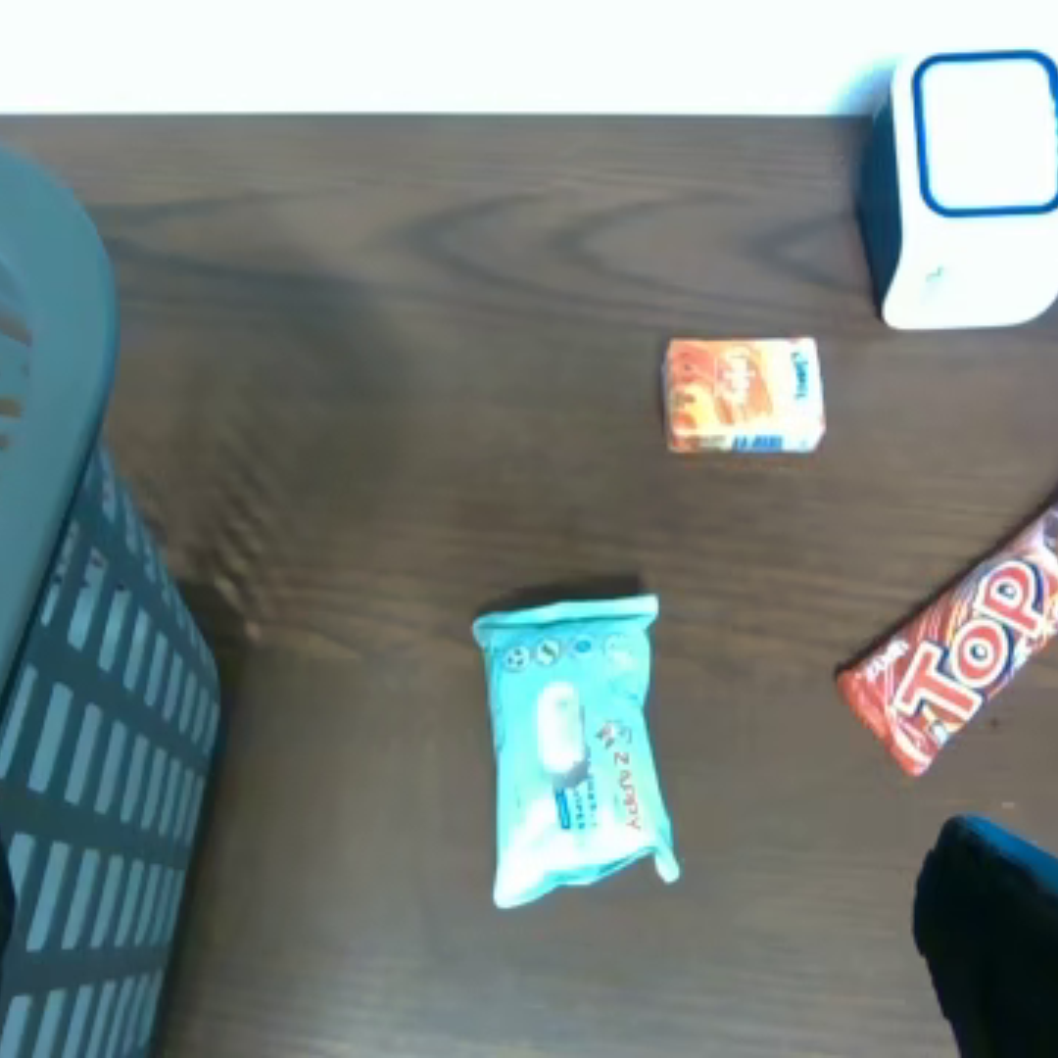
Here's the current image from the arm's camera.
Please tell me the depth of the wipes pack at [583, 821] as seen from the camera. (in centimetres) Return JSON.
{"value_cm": 39.2}
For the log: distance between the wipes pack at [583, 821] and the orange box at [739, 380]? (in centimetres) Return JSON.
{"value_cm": 23.0}
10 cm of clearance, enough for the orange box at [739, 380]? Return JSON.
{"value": true}
